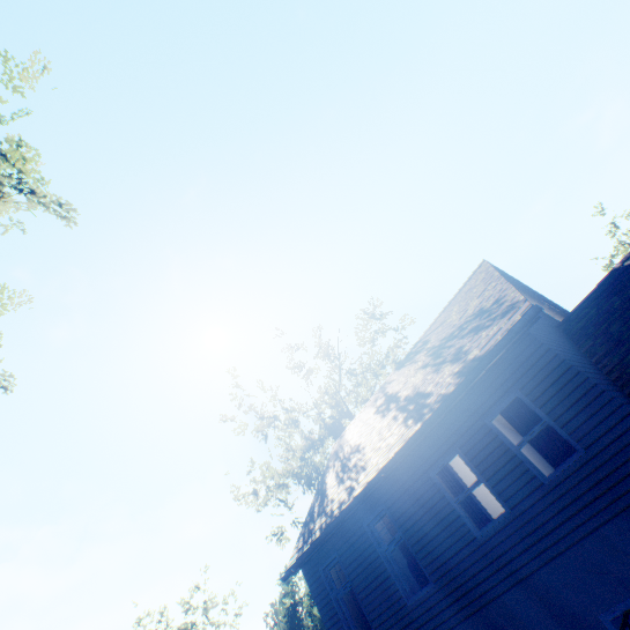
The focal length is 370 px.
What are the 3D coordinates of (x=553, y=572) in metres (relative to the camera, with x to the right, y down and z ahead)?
(4.58, 4.97, 7.27)

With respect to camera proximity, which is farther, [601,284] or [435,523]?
[601,284]

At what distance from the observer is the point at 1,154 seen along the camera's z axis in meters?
10.7

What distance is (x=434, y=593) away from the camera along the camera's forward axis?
8.86m

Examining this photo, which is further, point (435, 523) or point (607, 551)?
point (435, 523)

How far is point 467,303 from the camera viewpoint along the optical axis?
1259 cm

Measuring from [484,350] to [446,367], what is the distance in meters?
1.85

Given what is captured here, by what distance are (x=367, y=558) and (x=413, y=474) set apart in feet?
9.62

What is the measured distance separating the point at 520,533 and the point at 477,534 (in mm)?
905

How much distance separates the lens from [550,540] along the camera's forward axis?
737 centimetres

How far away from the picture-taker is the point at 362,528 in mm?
10584

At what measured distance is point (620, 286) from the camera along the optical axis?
10619 mm

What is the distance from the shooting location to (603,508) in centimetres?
687

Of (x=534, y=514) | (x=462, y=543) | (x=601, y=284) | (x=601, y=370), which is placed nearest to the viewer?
(x=534, y=514)

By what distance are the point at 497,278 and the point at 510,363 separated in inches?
152

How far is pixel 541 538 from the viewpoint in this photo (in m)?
7.49

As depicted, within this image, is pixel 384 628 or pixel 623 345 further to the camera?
pixel 384 628

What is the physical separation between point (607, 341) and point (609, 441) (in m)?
3.74

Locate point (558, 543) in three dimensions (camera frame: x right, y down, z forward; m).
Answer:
(4.69, 4.41, 7.27)

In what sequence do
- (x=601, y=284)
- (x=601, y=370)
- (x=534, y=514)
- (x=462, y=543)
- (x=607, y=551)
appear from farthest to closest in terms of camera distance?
(x=601, y=284) > (x=601, y=370) > (x=462, y=543) > (x=534, y=514) > (x=607, y=551)

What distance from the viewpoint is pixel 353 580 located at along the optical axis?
10.6m

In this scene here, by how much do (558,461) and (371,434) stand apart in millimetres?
6306

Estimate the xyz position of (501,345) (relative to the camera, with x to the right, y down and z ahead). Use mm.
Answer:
(4033, 660, 8152)
